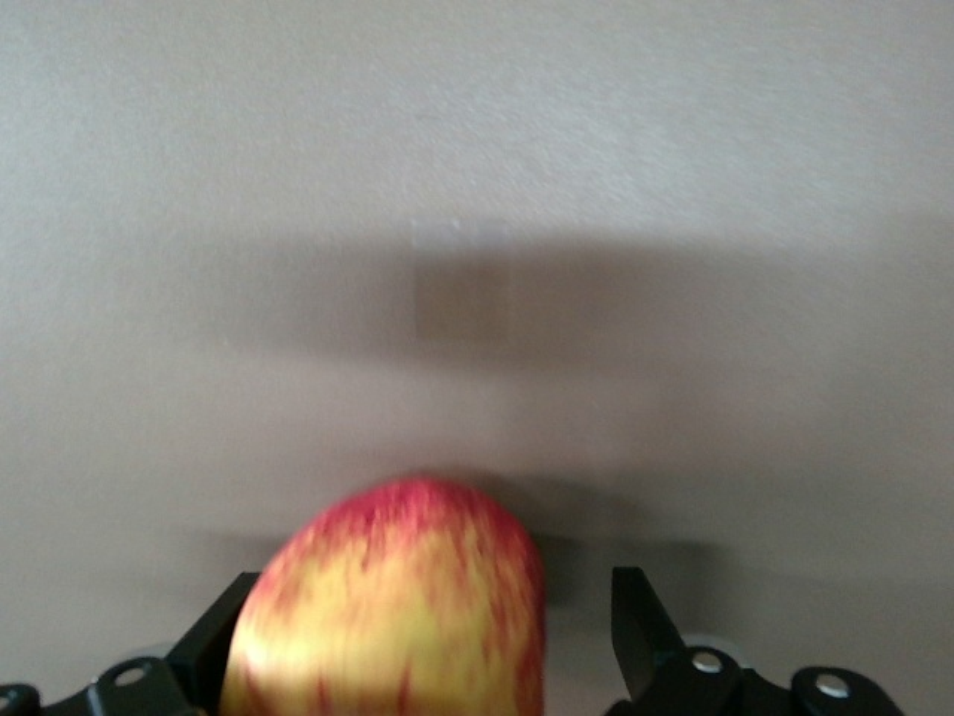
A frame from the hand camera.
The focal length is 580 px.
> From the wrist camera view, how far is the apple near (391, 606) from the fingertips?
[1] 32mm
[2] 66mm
[2] 66mm
